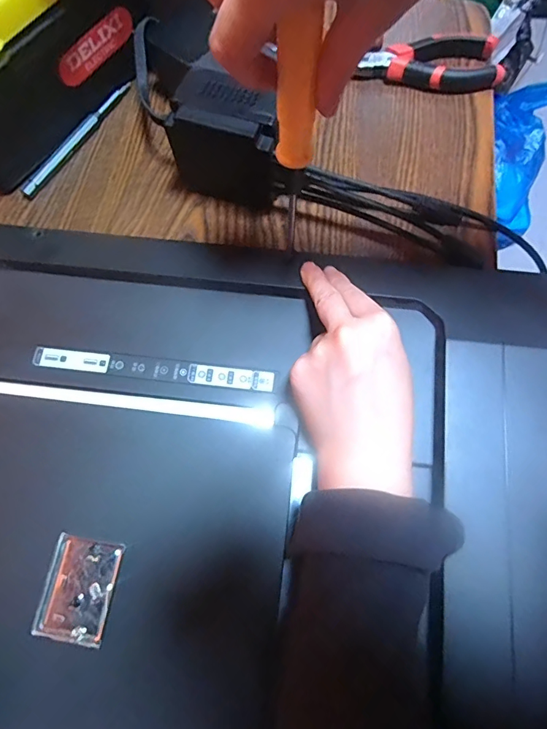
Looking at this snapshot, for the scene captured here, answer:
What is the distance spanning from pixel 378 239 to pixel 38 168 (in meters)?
0.283

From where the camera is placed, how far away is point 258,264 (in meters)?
0.314

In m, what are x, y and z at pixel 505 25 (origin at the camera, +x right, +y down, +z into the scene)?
(0.554, -0.810, 1.069)

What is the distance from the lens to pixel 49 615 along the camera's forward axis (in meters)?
0.238

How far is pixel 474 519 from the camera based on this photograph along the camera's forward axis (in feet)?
0.833

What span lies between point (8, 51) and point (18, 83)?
62 millimetres

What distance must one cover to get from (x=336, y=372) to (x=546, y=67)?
1.592m

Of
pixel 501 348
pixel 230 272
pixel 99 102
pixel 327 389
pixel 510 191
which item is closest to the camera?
pixel 327 389

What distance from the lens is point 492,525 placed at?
0.828ft

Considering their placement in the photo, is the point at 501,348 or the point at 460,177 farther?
the point at 460,177

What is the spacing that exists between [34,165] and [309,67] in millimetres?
292

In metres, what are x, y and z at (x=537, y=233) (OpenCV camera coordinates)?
(0.660, -0.327, 1.120)

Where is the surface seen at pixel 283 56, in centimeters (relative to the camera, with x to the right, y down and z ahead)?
(0.4, -13.0, 19.0)

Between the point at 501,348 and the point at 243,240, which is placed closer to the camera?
the point at 501,348

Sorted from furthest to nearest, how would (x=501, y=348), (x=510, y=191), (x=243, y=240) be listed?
(x=510, y=191), (x=243, y=240), (x=501, y=348)

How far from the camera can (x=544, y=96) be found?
980 millimetres

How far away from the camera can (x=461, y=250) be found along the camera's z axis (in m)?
0.322

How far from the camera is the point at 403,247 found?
346mm

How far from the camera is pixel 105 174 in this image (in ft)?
1.237

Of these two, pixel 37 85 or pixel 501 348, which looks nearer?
pixel 501 348

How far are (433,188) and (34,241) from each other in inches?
12.26

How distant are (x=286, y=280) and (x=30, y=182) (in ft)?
0.757

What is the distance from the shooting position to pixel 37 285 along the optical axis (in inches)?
12.42
